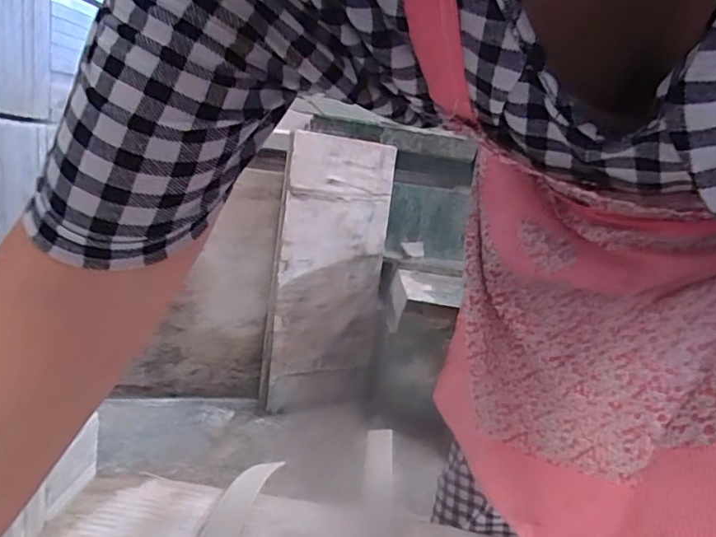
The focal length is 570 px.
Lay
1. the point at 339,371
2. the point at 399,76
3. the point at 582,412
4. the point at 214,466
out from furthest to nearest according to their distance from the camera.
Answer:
the point at 339,371
the point at 214,466
the point at 582,412
the point at 399,76

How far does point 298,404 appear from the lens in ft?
4.63

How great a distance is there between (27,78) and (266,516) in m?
0.48

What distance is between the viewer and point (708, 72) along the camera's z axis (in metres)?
0.18

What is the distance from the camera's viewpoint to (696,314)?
399 millimetres

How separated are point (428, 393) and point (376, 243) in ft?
1.35

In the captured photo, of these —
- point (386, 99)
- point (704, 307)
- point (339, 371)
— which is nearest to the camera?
point (386, 99)

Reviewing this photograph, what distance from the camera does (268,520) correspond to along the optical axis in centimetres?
61.1

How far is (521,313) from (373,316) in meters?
1.07

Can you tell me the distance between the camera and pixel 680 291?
1.350 feet

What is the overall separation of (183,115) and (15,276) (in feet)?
0.34

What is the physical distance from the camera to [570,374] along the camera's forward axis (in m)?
0.46

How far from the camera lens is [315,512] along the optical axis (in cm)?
64.8

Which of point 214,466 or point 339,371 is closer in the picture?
point 214,466

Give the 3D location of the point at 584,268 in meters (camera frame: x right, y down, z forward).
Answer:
(0.172, 0.000, 0.442)

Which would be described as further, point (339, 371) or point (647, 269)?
point (339, 371)

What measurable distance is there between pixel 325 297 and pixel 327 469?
0.44 meters

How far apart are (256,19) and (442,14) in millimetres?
70

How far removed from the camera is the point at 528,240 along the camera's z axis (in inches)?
18.48

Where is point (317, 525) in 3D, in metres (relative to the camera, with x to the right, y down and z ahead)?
(-0.045, 0.285, 0.629)

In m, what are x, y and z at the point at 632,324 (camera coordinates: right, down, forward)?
(0.204, 0.041, 0.436)

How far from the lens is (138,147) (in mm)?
213

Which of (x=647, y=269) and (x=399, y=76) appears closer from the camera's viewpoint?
(x=399, y=76)
